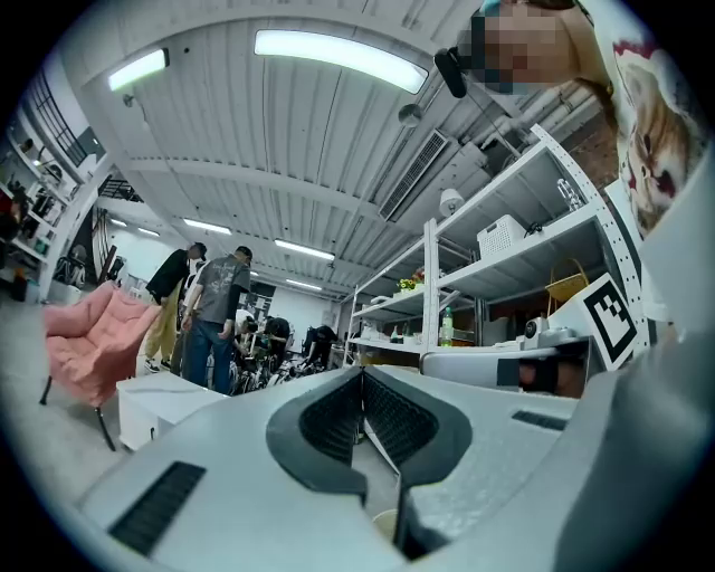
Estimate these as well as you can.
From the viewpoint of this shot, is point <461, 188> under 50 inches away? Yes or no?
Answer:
No
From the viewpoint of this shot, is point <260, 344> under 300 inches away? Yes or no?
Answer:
Yes
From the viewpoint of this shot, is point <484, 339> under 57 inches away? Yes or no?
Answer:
Yes
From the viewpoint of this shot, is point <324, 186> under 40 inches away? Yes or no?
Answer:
No
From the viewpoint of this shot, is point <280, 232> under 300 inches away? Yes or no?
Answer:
Yes
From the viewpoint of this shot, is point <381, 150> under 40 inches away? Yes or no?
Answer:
No
